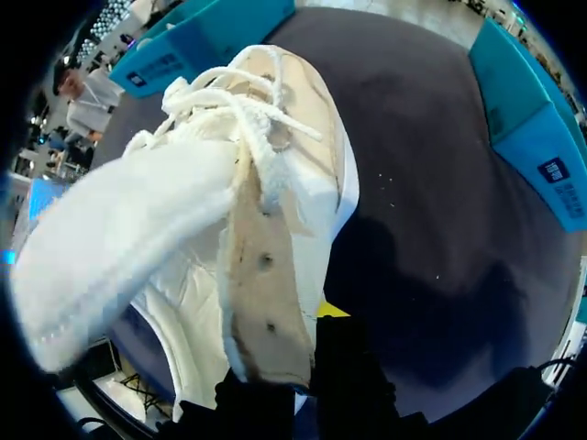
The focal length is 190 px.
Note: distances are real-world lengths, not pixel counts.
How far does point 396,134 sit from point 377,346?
0.232 metres

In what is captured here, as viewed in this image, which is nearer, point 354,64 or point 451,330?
point 451,330

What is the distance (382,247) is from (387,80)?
22.2 centimetres

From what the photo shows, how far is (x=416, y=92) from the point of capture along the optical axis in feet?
0.600

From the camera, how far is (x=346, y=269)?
0.586 feet

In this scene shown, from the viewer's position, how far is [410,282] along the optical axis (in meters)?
0.167

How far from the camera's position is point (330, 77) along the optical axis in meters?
0.201

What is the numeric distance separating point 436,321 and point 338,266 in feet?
0.432

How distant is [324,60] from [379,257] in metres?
0.279

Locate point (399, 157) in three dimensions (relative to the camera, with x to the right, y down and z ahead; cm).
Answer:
(9.9, -7.3, 18.0)

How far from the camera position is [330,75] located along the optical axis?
201 millimetres

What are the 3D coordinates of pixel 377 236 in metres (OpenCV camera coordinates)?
(0.068, 0.010, 0.177)

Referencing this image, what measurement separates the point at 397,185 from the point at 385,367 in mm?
201

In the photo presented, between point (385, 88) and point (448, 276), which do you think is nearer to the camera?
point (448, 276)

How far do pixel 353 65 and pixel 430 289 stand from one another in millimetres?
302

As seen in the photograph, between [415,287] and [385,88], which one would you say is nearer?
[415,287]

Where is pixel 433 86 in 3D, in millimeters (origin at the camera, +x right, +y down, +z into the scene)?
(185, -202, 180)

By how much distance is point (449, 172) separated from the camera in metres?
0.170

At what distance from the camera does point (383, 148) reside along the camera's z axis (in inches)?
7.22

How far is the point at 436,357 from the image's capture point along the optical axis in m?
0.151

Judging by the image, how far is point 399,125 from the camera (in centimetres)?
18.3
